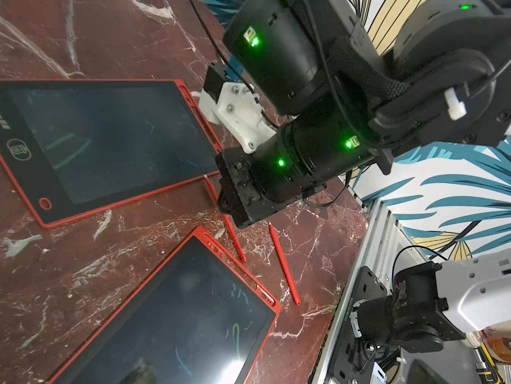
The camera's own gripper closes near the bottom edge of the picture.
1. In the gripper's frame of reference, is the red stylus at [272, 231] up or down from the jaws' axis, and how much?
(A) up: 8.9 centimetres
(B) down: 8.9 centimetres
(B) down: 8.9 centimetres
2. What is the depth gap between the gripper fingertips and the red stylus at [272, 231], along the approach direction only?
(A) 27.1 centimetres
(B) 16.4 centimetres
(A) 27.1 centimetres
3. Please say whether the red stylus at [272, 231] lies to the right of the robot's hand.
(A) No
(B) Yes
(A) No
